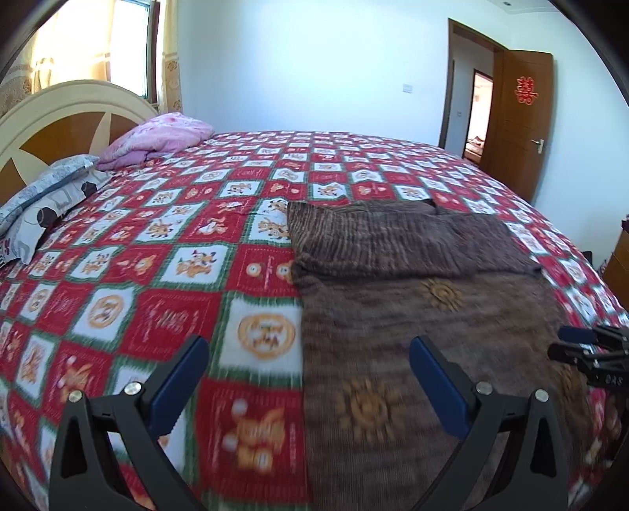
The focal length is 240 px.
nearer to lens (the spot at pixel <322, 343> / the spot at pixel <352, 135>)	the spot at pixel <322, 343>
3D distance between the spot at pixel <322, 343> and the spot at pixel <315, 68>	215.7 centimetres
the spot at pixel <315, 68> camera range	148.9 centimetres
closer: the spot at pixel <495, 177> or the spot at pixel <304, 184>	the spot at pixel <304, 184>
